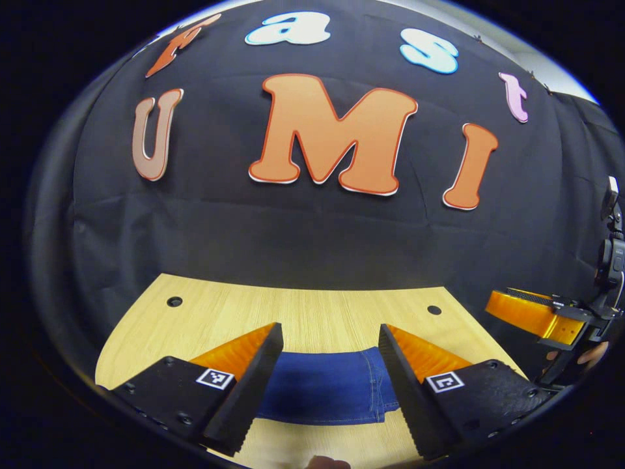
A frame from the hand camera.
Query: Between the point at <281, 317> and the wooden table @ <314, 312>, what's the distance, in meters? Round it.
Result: approximately 0.11 m
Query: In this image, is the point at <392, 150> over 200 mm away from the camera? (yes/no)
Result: yes
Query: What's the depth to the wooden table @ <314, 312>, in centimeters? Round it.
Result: approximately 65 cm
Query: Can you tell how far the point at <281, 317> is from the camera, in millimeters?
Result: approximately 608 mm
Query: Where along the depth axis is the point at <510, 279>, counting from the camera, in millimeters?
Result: approximately 769 mm
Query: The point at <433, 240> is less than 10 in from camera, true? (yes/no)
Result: no
